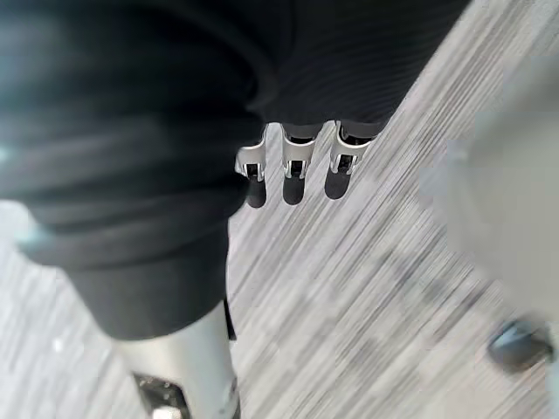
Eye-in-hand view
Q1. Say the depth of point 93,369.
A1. Around 39.6 in.

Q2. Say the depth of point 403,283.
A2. Around 21.4 in.

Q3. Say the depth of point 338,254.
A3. Around 23.5 in.

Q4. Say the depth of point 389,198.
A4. Around 21.6 in.

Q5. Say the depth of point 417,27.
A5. Around 2.5 in.

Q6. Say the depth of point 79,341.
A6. Around 41.0 in.

